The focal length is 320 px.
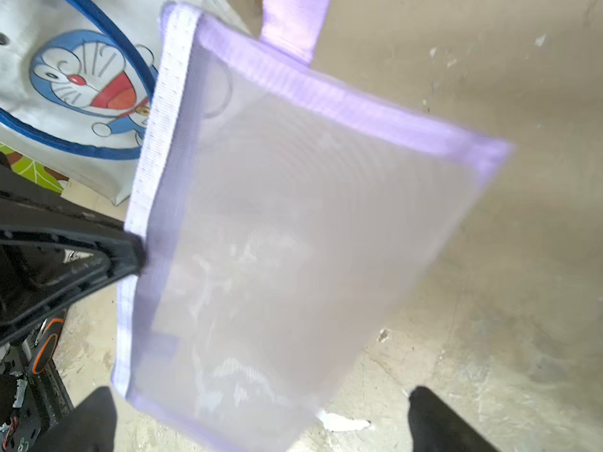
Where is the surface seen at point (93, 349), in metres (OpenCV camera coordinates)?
(-0.268, 0.149, 0.382)

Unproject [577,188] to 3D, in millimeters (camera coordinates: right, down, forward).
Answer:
(159, -21, 212)

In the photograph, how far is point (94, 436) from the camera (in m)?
0.078

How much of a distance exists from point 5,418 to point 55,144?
0.357m

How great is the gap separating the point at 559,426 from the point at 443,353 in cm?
5.6

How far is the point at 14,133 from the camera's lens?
0.333 meters

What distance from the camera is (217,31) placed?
0.097m

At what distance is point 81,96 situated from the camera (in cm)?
32.6

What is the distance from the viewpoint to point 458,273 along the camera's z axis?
224 mm

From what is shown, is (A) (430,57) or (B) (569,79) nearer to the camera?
(B) (569,79)

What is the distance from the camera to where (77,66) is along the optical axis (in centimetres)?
29.5

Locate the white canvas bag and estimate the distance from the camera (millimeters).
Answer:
[36,32], 247 millimeters

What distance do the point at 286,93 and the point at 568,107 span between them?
8.53 inches

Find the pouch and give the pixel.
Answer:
[289,235]

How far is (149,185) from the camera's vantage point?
0.120 metres

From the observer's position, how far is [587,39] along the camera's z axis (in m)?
0.238

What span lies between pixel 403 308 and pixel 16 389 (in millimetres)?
522

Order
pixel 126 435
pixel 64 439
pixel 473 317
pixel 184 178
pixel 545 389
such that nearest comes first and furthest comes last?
pixel 64 439
pixel 184 178
pixel 545 389
pixel 473 317
pixel 126 435

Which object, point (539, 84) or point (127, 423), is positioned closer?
point (539, 84)
